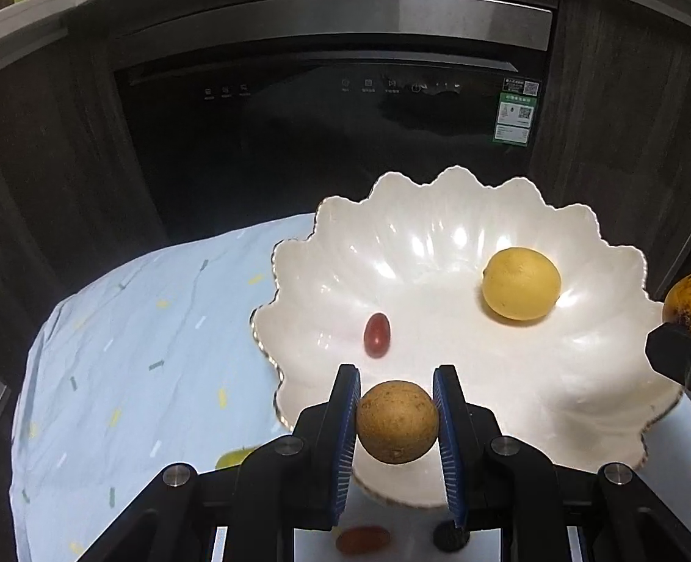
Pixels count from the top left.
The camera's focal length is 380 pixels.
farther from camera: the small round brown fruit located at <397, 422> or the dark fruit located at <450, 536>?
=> dark fruit
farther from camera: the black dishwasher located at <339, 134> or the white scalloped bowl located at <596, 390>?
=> black dishwasher
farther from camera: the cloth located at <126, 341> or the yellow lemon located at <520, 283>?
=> cloth
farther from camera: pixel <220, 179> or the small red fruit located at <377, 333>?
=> pixel <220, 179>
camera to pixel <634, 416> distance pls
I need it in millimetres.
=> 166
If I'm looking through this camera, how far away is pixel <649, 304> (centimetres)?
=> 20.7
